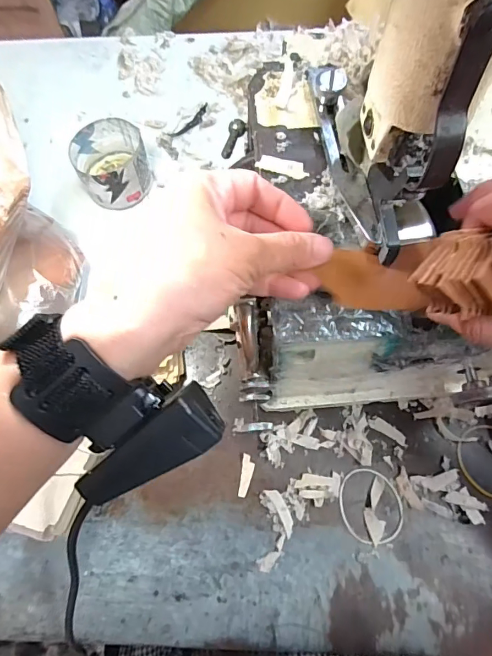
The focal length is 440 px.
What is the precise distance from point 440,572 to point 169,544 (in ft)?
0.670

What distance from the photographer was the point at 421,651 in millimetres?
310

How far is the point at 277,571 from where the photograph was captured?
1.076ft

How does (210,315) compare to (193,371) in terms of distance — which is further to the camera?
(193,371)

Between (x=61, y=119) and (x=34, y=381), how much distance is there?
0.424m

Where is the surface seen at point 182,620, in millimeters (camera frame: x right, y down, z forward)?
(-46, 213, 318)

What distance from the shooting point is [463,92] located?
16.7 cm

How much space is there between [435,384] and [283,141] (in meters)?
0.224

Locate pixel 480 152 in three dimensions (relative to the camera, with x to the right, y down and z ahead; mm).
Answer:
(155, -116, 288)

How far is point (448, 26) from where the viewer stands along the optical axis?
153 mm

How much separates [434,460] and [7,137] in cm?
39.9

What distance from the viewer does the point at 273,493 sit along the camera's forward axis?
0.345 metres

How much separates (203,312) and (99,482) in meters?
0.096

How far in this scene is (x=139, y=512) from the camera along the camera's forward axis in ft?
1.121

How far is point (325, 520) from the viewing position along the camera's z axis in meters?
0.341

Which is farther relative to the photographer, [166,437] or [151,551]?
[151,551]

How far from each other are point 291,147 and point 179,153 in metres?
0.213

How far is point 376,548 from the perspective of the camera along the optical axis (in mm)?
330

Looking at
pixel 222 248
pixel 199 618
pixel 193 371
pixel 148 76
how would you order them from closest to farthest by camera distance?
1. pixel 222 248
2. pixel 199 618
3. pixel 193 371
4. pixel 148 76

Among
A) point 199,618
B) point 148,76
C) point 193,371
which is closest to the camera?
point 199,618

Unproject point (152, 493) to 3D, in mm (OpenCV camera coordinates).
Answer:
(-74, 131, 347)

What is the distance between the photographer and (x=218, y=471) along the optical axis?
0.353 m

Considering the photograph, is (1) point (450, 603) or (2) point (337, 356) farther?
(1) point (450, 603)
